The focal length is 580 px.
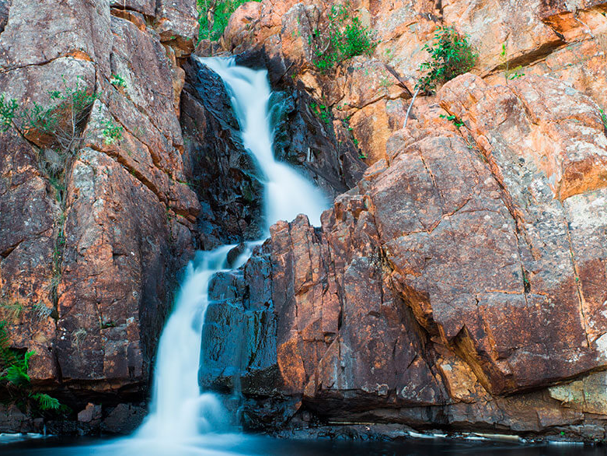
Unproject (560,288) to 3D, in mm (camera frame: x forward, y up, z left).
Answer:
(8169, -807, -3415)

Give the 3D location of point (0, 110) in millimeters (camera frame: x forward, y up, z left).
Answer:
(10173, 2175, 5617)

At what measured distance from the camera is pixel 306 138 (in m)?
15.6

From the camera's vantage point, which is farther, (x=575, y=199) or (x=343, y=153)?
(x=343, y=153)

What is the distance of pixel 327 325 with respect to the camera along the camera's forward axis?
8.91m

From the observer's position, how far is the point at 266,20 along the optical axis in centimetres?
1776

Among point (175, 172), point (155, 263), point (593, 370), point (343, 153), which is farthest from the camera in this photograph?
point (343, 153)

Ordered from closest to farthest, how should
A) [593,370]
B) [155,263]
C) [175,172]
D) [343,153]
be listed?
[593,370]
[155,263]
[175,172]
[343,153]

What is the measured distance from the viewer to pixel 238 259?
1112cm

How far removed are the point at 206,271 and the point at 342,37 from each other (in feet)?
28.2

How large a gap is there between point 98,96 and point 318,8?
901 cm

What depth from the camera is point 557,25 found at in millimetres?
13295

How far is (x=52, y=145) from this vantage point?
1031 cm

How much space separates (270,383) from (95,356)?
9.00 ft

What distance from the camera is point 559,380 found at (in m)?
8.01

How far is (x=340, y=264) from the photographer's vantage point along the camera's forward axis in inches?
366

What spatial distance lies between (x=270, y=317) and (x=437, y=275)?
9.33 feet

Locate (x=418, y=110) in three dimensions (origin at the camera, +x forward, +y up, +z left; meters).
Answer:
(12.23, 2.43, -2.34)

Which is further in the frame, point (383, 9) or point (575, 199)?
point (383, 9)

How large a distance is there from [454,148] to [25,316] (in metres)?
7.29

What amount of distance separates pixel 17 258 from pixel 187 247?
3.28 m

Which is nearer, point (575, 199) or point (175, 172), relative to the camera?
point (575, 199)

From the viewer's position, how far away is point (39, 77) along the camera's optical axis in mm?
10432
